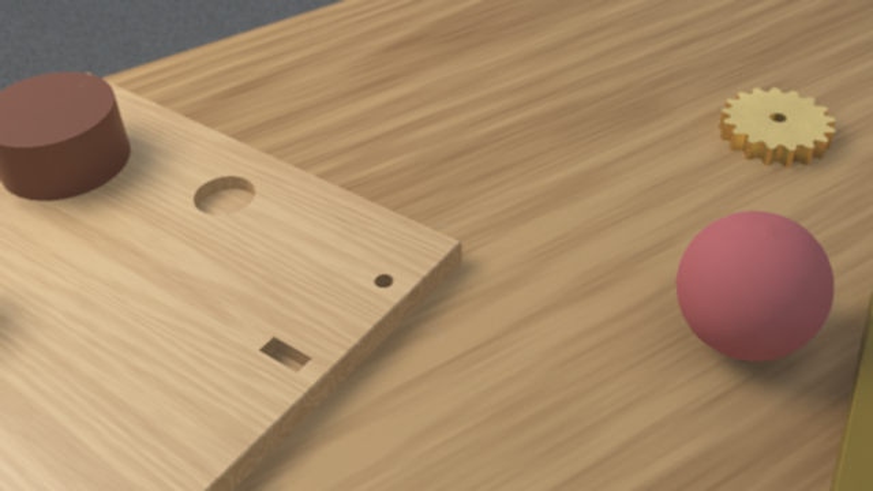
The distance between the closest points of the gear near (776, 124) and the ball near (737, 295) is 68 millimeters.
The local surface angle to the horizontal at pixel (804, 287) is 50°.
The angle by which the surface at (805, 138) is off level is 1°.
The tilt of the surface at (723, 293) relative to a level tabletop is 62°.
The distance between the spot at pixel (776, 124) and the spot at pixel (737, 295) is 124 millimeters.
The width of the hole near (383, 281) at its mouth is 6 millimeters.
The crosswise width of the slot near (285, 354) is 7 millimeters.
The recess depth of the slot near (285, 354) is 7 millimeters.
